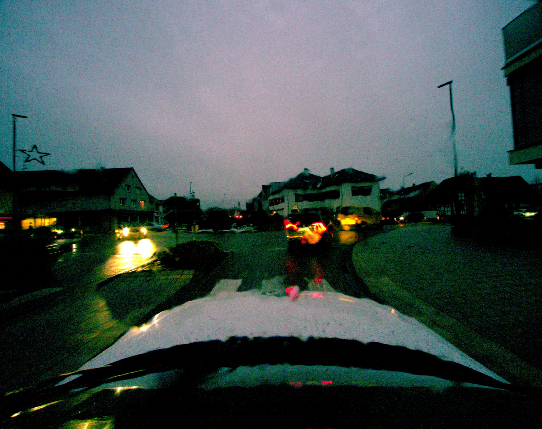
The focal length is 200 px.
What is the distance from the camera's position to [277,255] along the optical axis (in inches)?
307

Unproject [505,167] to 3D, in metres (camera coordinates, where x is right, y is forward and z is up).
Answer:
(8.54, 7.49, 1.66)

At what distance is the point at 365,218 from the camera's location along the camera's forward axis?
17.1m

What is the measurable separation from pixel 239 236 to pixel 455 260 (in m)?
11.7

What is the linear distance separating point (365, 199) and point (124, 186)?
149 feet

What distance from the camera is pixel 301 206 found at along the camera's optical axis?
4302 centimetres

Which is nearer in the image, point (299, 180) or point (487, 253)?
point (487, 253)

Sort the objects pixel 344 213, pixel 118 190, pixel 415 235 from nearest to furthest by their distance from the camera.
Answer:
pixel 415 235 → pixel 344 213 → pixel 118 190

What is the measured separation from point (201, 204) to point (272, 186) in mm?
44449

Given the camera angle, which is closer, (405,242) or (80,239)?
(405,242)

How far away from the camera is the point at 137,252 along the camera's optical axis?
30.7ft

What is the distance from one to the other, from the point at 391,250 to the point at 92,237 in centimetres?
3738

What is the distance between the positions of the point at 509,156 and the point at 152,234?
21355mm

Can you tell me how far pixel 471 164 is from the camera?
10.0m

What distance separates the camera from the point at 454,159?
11146 millimetres

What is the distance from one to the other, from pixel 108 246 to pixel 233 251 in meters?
9.25

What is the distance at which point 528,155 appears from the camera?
6.85 m

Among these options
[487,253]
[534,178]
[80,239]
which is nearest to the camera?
[487,253]

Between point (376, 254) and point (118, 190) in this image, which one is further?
point (118, 190)

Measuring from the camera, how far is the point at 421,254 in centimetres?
604

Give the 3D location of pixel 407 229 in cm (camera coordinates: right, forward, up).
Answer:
(896, 1367, -104)

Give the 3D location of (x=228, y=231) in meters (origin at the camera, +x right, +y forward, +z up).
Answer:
(-3.89, 17.02, -1.55)

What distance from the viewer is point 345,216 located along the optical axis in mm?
16968
